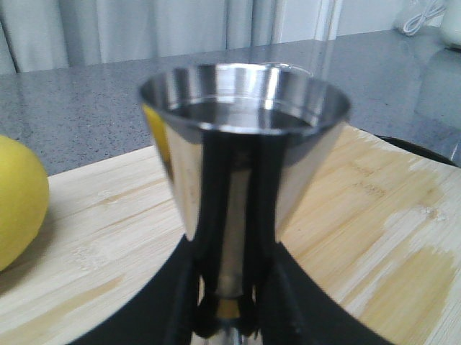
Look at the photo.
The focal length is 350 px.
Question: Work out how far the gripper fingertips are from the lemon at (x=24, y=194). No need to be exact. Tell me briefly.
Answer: Roughly 4 inches.

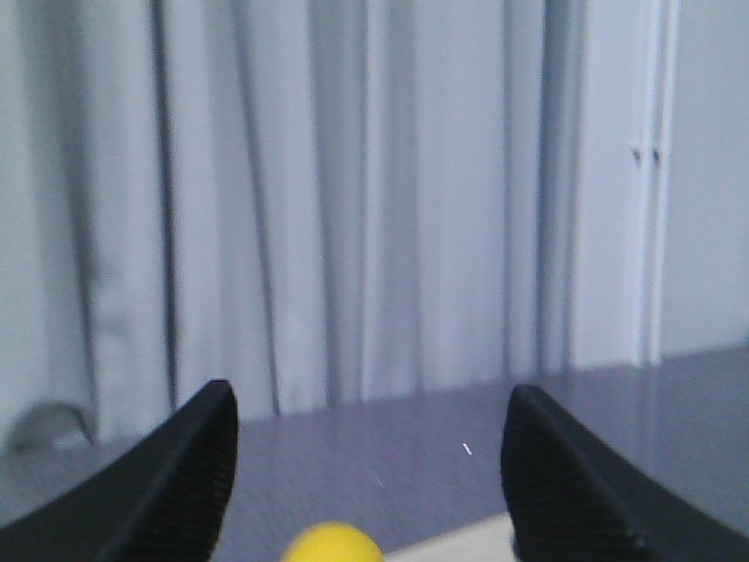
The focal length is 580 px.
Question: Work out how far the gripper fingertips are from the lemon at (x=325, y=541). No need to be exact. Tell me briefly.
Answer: Roughly 10 inches.

